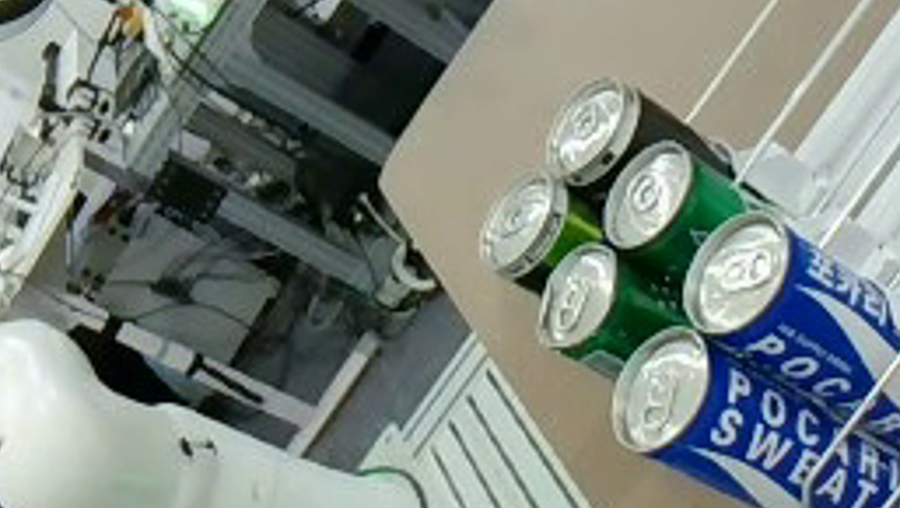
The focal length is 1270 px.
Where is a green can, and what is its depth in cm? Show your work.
Position in the image: (674, 201)
Endpoints: (624, 258), (705, 165)
Apparent size = √((705 − 624)² + (258 − 165)²) = 123 px
Physical size ≈ 5.2 cm
Depth = focal length × physical size / apparent size = 1270 × 5.2 / 123 = 53.7 cm
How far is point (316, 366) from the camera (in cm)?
318.8
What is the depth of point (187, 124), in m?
2.837
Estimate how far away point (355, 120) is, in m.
2.772
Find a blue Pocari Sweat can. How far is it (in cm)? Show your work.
Position in the image: (775, 303)
Endpoints: (791, 385), (864, 278)
Apparent size = √((864 − 791)² + (385 − 278)²) = 130 px
Physical size ≈ 5.1 cm
Depth = focal length × physical size / apparent size = 1270 × 5.1 / 130 = 49.8 cm
